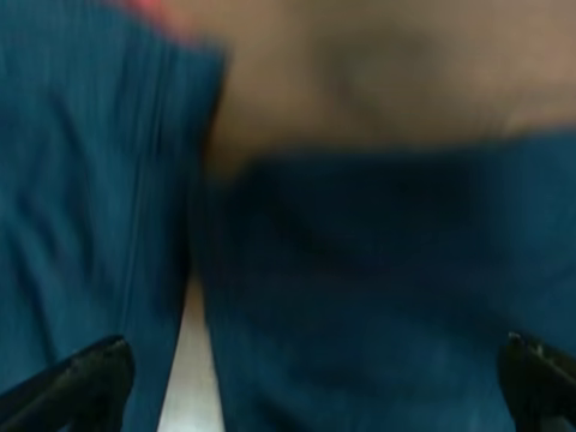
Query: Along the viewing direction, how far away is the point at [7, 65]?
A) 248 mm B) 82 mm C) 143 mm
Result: C
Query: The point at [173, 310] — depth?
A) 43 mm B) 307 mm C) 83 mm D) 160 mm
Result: D
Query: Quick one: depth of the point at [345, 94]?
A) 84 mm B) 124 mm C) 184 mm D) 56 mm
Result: C
